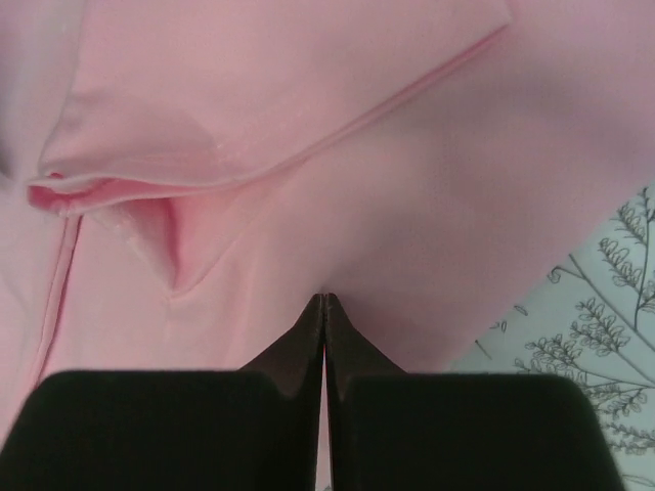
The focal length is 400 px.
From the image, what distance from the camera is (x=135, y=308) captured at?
186 mm

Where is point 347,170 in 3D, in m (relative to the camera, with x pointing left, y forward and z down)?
(-0.006, 0.133, -0.026)

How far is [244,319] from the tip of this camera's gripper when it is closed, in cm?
3.6

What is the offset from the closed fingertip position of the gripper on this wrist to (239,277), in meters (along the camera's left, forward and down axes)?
(0.033, 0.010, -0.008)

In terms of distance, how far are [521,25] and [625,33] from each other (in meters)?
0.025

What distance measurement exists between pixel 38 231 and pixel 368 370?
191mm

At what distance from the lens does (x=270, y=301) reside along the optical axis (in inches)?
6.16

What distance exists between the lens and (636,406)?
12.6 centimetres

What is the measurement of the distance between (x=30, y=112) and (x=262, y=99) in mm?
116

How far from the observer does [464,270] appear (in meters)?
0.131

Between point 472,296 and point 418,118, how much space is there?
0.060m

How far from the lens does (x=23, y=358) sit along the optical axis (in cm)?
22.1

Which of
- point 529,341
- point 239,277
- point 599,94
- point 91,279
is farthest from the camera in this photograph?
point 91,279

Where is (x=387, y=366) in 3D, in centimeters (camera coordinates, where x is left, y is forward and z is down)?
(-1.2, 8.3, 2.4)

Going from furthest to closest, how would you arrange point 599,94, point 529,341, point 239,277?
point 239,277 > point 529,341 > point 599,94

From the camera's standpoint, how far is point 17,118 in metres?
0.178

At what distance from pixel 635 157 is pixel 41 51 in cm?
21.6

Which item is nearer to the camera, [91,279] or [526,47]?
[526,47]

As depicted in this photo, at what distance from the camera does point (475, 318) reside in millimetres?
135

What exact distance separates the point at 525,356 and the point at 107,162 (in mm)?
162

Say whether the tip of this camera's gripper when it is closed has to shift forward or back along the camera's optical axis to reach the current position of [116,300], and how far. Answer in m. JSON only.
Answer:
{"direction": "forward", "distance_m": 0.039}

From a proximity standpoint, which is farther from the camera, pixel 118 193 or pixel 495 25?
pixel 118 193

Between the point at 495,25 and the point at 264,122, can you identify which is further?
the point at 264,122

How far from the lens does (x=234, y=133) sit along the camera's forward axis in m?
0.140

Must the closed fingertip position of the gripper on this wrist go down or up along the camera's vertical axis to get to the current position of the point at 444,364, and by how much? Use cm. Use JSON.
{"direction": "down", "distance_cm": 2.2}

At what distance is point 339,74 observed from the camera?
12.4 cm

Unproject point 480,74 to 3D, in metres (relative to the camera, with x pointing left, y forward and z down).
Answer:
(-0.043, 0.113, -0.050)
